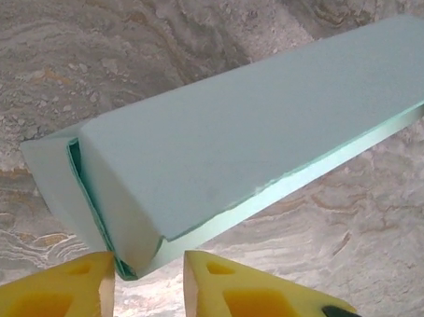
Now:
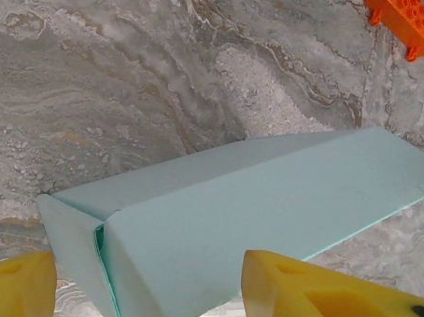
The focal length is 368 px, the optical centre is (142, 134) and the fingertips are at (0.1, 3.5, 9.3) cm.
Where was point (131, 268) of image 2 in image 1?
[111, 175]
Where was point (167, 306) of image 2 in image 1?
[159, 214]
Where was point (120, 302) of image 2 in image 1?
[108, 228]
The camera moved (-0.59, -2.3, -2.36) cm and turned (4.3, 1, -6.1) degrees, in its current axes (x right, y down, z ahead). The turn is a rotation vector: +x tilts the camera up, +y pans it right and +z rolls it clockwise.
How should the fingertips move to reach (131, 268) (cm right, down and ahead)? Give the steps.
In image 1: (111, 175)
Lens distortion: small
With the camera's turn undone = (111, 175) rotated by (-4.3, -1, 6.1) degrees = (98, 199)
Shift in y = 199 - 268 = -69 px
Pixels from centre = 199 - 134 = 65 px
Depth = (focal length * move down - pixels from centre * move ahead) / shift = (368 * (-2.3) - 65 * (-2.36)) / (-69) = (-846.4 - (-153.4)) / (-69) = -693 / (-69) = 10.0 cm
Right of the camera = (x - centre x) * depth / focal length = (131 - 142) * 10.0 / 368 = -0.3 cm
Down from the camera = (y - centre y) * depth / focal length = (268 - 134) * 10.0 / 368 = 3.6 cm
From the fingertips = (right, down, depth) - fingertips = (-0.3, 3.6, 10.0) - (0.1, 3.5, 9.3) = (-0.4, 0.1, 0.7) cm
Is that point where the fingertips would close? maybe
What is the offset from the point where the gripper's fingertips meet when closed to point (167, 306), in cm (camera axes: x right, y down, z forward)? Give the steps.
In image 1: (159, 214)
Lens distortion: small
With the camera's turn undone = (159, 214) rotated by (-4.3, -1, 6.1) degrees = (143, 244)
Shift in y = 244 - 306 = -62 px
Pixels from centre = 244 - 134 = 110 px
Depth = (focal length * move down - pixels from centre * move ahead) / shift = (368 * (-2.3) - 110 * (-2.36)) / (-62) = (-846.4 - (-259.6)) / (-62) = -586.8 / (-62) = 9.5 cm
Right of the camera = (x - centre x) * depth / focal length = (167 - 142) * 9.5 / 368 = 0.6 cm
Down from the camera = (y - centre y) * depth / focal length = (306 - 134) * 9.5 / 368 = 4.4 cm
From the fingertips = (right, down, depth) - fingertips = (0.6, 4.4, 9.5) - (0.1, 3.5, 9.3) = (0.5, 0.9, 0.2) cm
Is that point where the fingertips would close? yes
